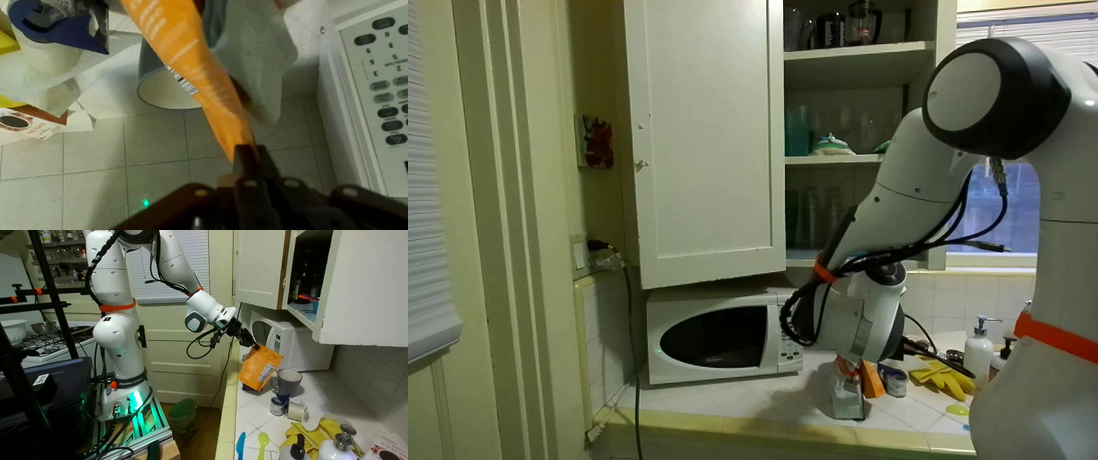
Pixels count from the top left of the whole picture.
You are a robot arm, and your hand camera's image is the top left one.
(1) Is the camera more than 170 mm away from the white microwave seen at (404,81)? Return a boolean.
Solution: true
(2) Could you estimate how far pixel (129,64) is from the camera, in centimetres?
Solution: approximately 47.5 cm
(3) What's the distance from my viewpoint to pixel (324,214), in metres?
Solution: approximately 0.102 m
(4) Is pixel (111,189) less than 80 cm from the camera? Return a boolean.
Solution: true
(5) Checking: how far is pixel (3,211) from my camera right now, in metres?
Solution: approximately 0.615 m
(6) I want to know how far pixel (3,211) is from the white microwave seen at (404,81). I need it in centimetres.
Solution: approximately 64.5 cm
